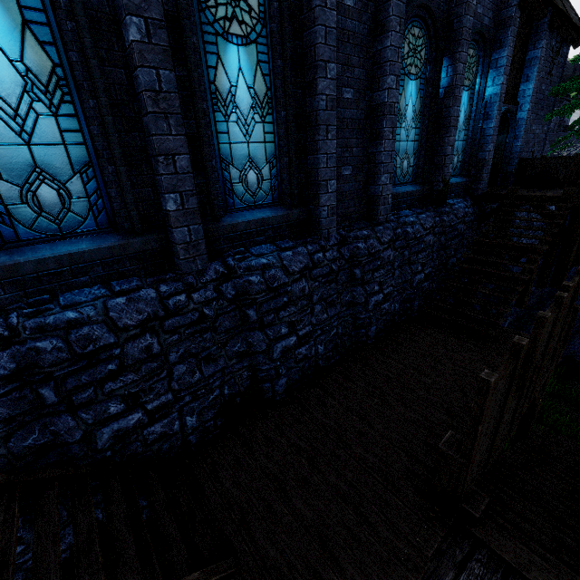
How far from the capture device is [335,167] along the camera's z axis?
586 centimetres

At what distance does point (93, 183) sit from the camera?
12.9 ft

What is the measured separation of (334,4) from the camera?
4.86 metres

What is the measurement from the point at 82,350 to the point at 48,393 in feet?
2.06

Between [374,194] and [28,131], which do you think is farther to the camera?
[374,194]

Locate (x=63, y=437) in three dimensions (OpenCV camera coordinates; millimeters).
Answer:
(-3008, 1959, 3857)

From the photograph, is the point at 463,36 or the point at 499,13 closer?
the point at 463,36

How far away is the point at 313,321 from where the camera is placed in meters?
6.27

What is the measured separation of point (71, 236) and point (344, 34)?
6.11m

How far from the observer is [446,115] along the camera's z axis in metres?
8.09

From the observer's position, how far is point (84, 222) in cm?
398

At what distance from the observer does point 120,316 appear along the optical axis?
4.00 metres

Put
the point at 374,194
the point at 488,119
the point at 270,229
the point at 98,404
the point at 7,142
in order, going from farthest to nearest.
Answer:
the point at 488,119, the point at 374,194, the point at 270,229, the point at 98,404, the point at 7,142

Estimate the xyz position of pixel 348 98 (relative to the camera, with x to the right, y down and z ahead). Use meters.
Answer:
(1.24, -4.05, 6.13)

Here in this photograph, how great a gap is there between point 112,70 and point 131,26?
0.59 meters

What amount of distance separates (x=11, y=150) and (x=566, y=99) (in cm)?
5051

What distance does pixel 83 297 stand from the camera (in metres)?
3.98

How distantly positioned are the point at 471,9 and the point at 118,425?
11.7m

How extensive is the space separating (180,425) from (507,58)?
13407mm

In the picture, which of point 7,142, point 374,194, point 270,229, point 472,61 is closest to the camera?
point 7,142

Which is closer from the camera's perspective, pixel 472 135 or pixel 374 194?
pixel 374 194

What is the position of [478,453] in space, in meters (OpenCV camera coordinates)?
(2.43, 2.11, 3.75)

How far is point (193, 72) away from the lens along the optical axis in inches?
163
